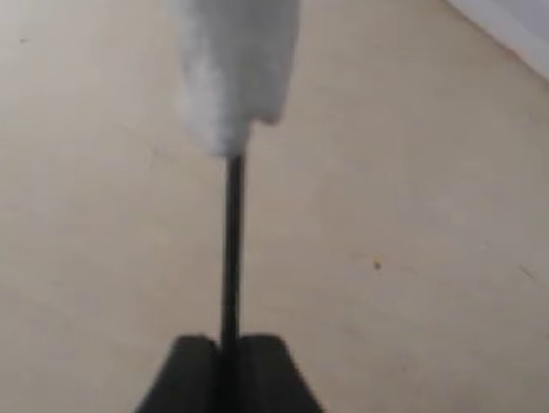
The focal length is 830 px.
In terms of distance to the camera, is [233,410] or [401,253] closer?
[233,410]

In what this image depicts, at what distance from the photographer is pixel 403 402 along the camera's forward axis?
0.694 ft

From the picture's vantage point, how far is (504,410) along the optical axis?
0.676 ft

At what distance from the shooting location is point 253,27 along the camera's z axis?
0.101m

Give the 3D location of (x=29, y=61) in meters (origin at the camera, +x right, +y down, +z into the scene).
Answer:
(-0.072, -0.042, 0.239)

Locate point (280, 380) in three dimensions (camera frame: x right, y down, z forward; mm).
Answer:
(1, 21, 102)

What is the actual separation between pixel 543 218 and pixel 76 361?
0.425ft

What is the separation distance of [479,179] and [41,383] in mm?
132

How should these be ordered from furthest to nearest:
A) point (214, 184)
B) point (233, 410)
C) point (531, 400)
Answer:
point (214, 184)
point (531, 400)
point (233, 410)

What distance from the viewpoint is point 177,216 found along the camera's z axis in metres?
0.227

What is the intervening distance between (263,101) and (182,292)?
130 mm

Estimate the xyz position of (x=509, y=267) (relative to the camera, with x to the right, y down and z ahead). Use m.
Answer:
(0.057, 0.015, 0.207)

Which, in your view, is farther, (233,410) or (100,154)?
(100,154)

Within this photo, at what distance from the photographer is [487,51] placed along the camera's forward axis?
211mm

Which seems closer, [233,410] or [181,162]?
[233,410]

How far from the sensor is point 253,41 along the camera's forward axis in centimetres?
10.2

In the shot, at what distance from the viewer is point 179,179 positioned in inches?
8.95

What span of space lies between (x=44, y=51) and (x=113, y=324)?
82mm

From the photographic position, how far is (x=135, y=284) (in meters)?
0.229

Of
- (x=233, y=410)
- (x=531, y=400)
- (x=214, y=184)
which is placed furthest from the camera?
(x=214, y=184)

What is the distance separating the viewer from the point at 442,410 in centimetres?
20.9

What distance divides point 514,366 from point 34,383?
129 mm

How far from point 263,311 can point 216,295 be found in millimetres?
14
